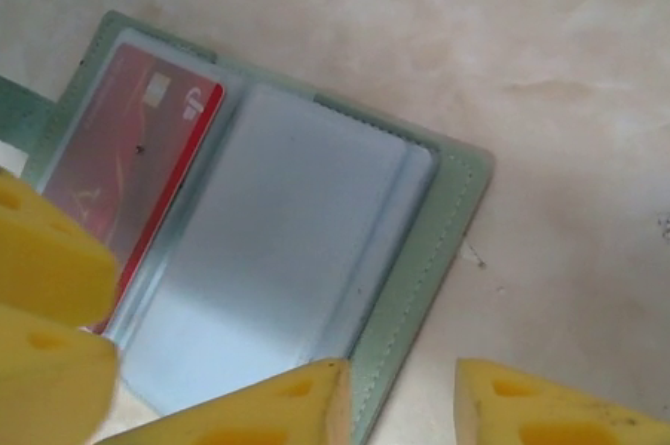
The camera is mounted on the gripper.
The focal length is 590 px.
Prompt: Say how far the tool tip is from the reddish credit card at (132, 168). I need it in cm. Leave out the unit.
Response: 13.3

Prompt: Say how far the tool tip is from the card holder at (311, 249). I need it in cm. Leave out the unit.
Response: 7.0

